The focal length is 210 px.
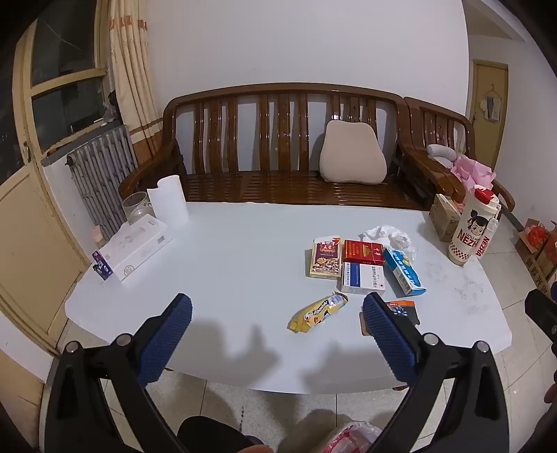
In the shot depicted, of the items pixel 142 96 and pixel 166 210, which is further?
pixel 142 96

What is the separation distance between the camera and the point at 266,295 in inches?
15.02

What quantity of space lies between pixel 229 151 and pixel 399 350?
1.451 meters

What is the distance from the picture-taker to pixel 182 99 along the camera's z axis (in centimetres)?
117.0

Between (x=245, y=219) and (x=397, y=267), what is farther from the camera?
(x=245, y=219)

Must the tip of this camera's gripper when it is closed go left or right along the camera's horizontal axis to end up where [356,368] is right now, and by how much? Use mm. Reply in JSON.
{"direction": "right", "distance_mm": 122}

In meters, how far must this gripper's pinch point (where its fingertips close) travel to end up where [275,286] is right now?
0.273

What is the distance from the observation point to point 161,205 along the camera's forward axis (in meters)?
0.497

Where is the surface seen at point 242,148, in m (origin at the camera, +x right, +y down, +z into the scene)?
(-0.238, -0.594, 1.395)

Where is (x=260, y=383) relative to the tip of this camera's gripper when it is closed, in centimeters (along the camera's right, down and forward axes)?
(-2.4, 18.3, 12.8)

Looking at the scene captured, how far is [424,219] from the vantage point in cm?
53.8

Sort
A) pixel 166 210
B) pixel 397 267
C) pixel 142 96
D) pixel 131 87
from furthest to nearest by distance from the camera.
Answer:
pixel 142 96 → pixel 131 87 → pixel 166 210 → pixel 397 267

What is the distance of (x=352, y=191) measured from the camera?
114.7 cm

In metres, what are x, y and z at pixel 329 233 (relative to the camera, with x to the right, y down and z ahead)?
(0.129, -0.001, 0.508)

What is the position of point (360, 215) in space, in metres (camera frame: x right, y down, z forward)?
(0.234, -0.052, 0.561)

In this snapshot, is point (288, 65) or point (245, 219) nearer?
point (245, 219)

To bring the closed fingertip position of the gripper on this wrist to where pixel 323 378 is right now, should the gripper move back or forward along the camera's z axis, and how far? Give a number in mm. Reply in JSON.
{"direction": "forward", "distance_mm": 127}

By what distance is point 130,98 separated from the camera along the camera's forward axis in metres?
0.875

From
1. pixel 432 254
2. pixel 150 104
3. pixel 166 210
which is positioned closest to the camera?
pixel 432 254

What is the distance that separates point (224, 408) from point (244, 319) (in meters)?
0.559

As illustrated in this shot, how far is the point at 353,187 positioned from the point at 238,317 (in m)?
1.062

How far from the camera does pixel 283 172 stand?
52.85 inches

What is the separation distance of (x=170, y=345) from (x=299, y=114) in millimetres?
1399

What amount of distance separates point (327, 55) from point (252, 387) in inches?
62.31

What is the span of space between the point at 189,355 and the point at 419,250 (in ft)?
1.769

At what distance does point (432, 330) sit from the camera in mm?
283

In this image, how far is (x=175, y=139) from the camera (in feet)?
4.116
